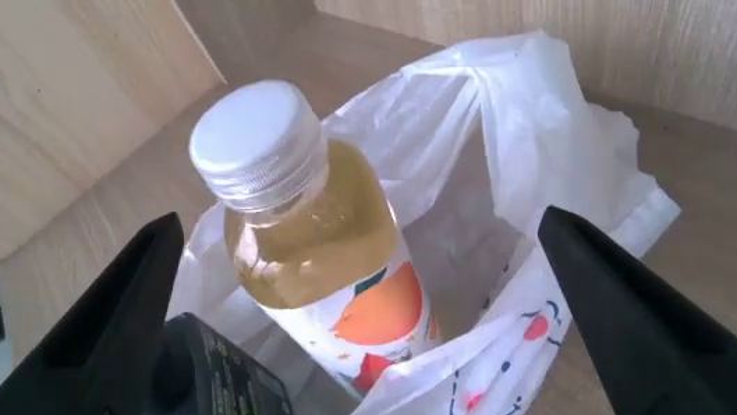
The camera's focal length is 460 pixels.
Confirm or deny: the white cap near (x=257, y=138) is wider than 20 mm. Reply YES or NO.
YES
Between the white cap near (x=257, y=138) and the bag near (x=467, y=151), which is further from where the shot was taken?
The bag
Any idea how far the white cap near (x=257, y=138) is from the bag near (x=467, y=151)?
~0.193 m
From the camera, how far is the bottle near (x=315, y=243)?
~0.157 m
